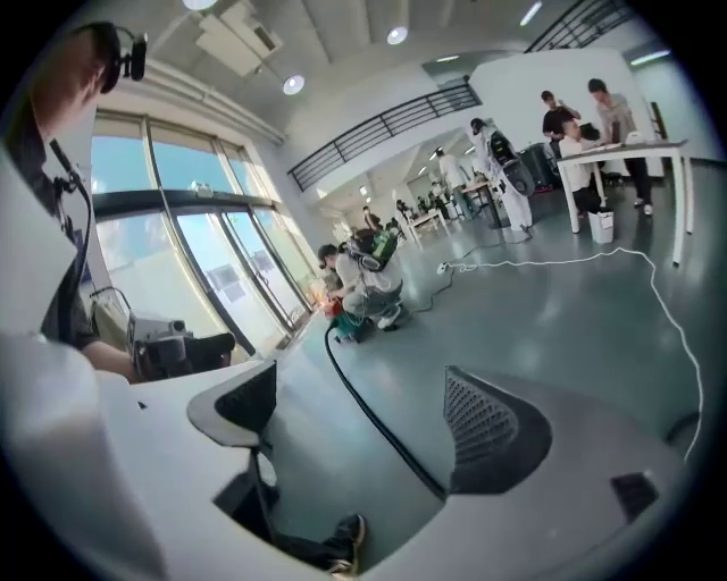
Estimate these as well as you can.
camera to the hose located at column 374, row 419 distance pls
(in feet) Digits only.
2.8

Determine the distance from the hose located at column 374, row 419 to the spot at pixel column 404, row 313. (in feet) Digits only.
3.5

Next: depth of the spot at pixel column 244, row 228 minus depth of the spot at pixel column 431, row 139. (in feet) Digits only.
-3.6

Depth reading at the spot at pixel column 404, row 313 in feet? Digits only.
5.6

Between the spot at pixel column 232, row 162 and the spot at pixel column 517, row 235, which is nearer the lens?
spot at pixel column 517, row 235

